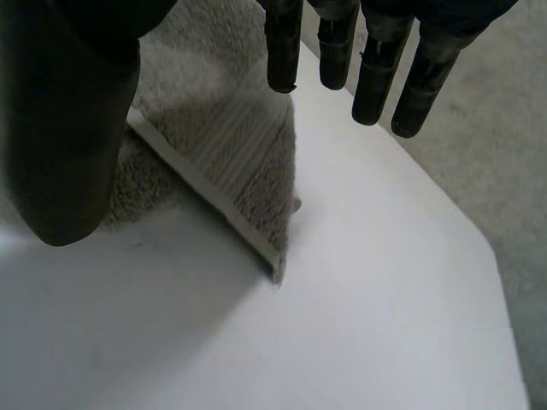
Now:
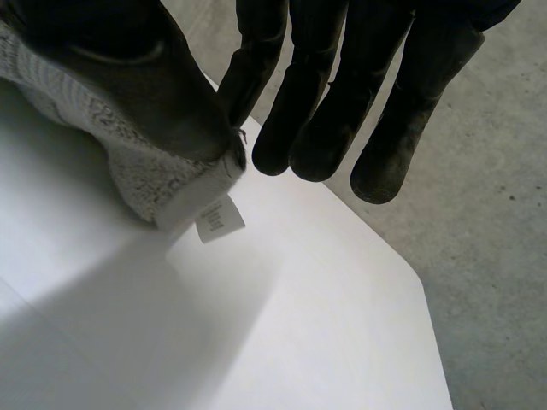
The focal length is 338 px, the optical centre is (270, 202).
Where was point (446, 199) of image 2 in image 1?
[537, 167]
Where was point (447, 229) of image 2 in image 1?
[533, 199]
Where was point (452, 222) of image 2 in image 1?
[540, 192]
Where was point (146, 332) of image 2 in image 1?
[252, 278]
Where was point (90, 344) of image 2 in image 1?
[208, 285]
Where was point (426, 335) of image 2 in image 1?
[498, 307]
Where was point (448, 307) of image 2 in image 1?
[519, 281]
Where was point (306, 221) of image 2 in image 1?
[383, 181]
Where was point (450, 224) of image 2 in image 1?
[538, 194]
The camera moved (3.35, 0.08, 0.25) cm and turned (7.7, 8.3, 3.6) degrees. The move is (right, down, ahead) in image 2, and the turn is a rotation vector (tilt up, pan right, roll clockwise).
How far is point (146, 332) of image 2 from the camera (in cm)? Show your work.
Match in image 1: (252, 278)
Lens distortion: small
Corrected for the turn = (252, 278) rotated by (-7.7, -8.3, -3.6) degrees = (207, 332)
Parallax in x = 207 - 146 = 61 px
Pixels from centre = 207 - 270 = -63 px
Depth = (focal length * move right - pixels from centre * move ahead) / parallax = (338 * 3.35 - (-63) * 0.25) / 61 = (1132.3 - (-15.75)) / 61 = 1148.05 / 61 = 18.8 cm
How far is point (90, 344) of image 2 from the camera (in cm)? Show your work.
Match in image 1: (208, 285)
Lens distortion: small
Corrected for the turn = (208, 285) rotated by (-7.7, -8.3, -3.6) degrees = (159, 345)
Parallax in x = 159 - 90 = 69 px
Pixels from centre = 159 - 270 = -111 px
Depth = (focal length * move right - pixels from centre * move ahead) / parallax = (338 * 3.35 - (-111) * 0.25) / 69 = (1132.3 - (-27.75)) / 69 = 1160.05 / 69 = 16.8 cm
